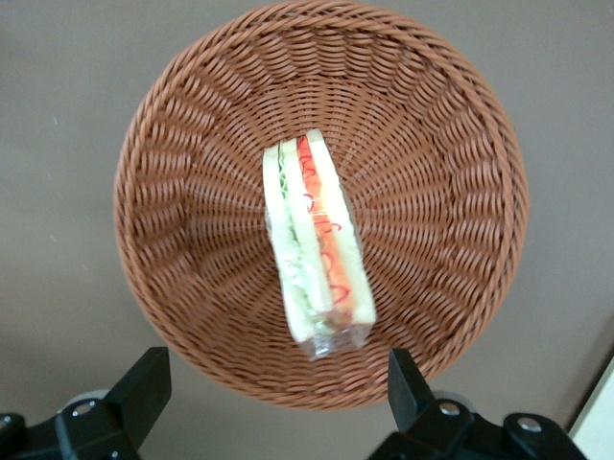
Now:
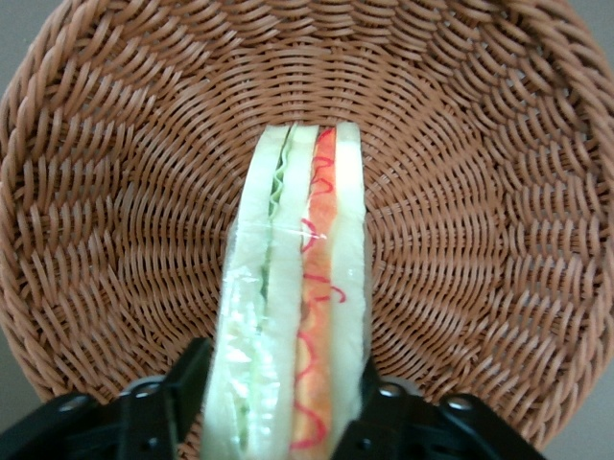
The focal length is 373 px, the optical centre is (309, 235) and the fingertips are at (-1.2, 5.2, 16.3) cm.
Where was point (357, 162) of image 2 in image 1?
[323, 151]
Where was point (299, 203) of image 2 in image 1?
[299, 186]
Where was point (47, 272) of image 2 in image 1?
[165, 284]
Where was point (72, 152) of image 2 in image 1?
[156, 207]
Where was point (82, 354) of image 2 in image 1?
[200, 329]
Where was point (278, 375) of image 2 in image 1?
[316, 275]
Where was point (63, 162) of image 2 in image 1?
[153, 214]
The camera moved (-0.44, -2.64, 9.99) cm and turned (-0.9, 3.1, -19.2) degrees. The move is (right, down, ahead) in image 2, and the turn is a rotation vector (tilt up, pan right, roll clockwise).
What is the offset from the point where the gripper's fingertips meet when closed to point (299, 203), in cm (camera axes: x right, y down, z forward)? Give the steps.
In image 1: (299, 186)
Lens distortion: small
Without the rotation = (299, 186) rotated by (0.9, -3.1, 19.2) degrees = (297, 176)
Shift in y = 176 − 203 = -27 px
Pixels from centre = 176 − 235 = -59 px
Depth = (focal length × move down − pixels from centre × move ahead) / shift = (373 × (-2.64) − (-59) × 9.99) / (-27) = (-984.72 − (-589.41)) / (-27) = -395.31 / (-27) = 14.6 cm
Right of the camera = (x − centre x) × depth / focal length = (299 − 309) × 14.6 / 373 = -0.4 cm
Down from the camera = (y − centre y) × depth / focal length = (203 − 235) × 14.6 / 373 = -1.3 cm
From the fingertips = (right, down, depth) − fingertips = (-0.4, -1.3, 14.6) − (-1.2, 5.2, 16.3) = (0.8, -6.5, -1.7) cm
Would the fingertips close on that exact spot? no
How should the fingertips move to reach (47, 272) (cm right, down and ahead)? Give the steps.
In image 1: (165, 284)
Lens distortion: small
Without the rotation = (165, 284) rotated by (0.9, -3.1, 19.2) degrees = (134, 225)
Shift in x = 134 − 47 = 87 px
Pixels from centre = 134 − 309 = -175 px
Depth = (focal length × move right − pixels from centre × move ahead) / shift = (373 × (-0.44) − (-175) × 9.99) / 87 = (-164.12 − (-1748.25)) / 87 = 1584.13 / 87 = 18.2 cm
Right of the camera ≈ -12.9 cm
Down from the camera ≈ 1.9 cm
From the fingertips = (right, down, depth) − fingertips = (-12.9, 1.9, 18.2) − (-1.2, 5.2, 16.3) = (-11.7, -3.3, 1.9) cm
Would the fingertips close on that exact spot? no
